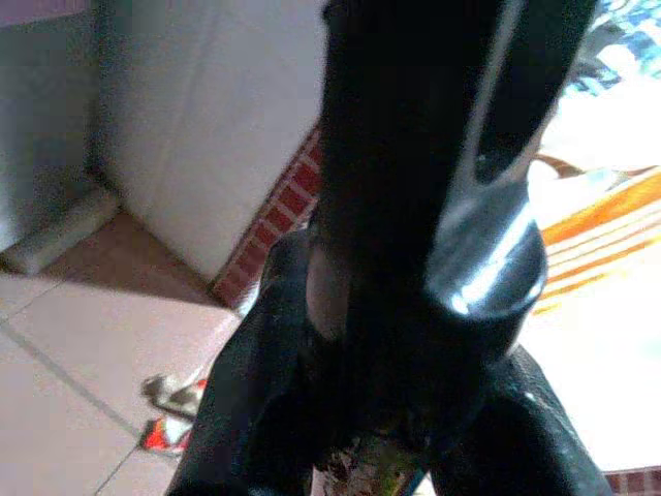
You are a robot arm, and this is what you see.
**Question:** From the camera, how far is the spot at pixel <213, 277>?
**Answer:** Approx. 0.842 m

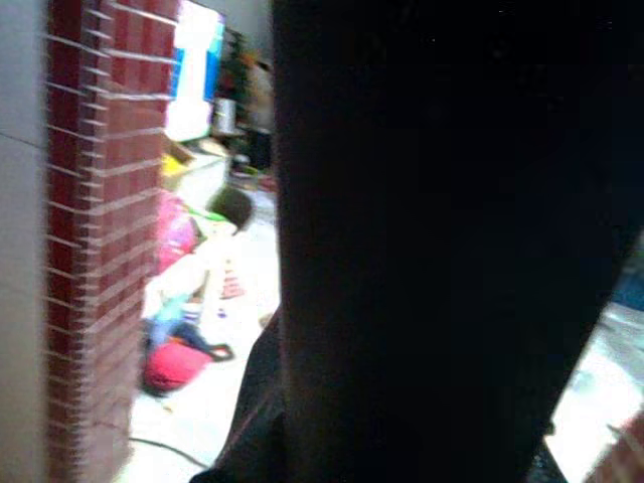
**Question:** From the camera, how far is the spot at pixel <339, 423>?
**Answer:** Approx. 0.073 m

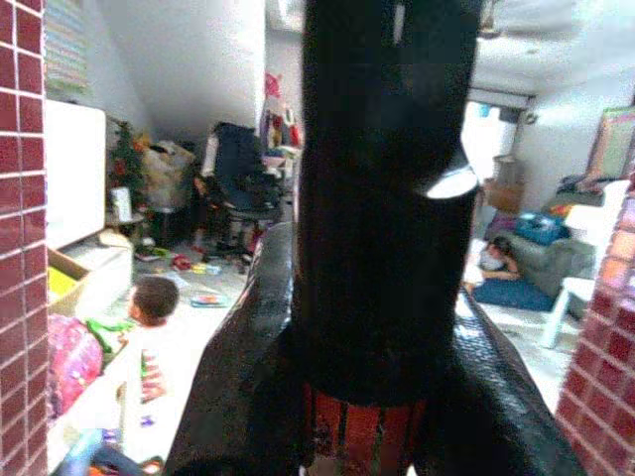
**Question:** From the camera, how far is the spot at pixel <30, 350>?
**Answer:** Approx. 0.566 m

